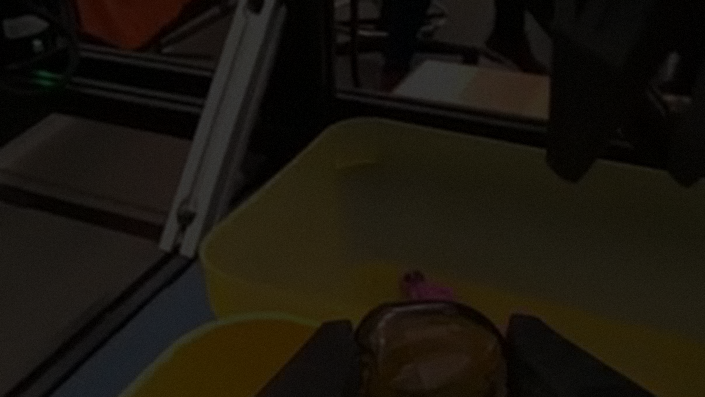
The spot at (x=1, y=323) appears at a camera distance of 167.2 cm.
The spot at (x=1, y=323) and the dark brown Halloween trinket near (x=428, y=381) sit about 178.2 cm from each other.
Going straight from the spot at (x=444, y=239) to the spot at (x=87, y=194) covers 207.6 cm.
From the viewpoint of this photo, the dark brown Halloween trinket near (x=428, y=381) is 9.7 cm away.
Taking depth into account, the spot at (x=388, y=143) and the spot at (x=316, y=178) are 3.9 cm apart.
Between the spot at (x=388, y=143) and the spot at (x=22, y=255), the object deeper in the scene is the spot at (x=22, y=255).
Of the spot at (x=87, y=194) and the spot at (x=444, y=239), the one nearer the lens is the spot at (x=444, y=239).
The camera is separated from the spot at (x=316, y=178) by 31.7 cm.
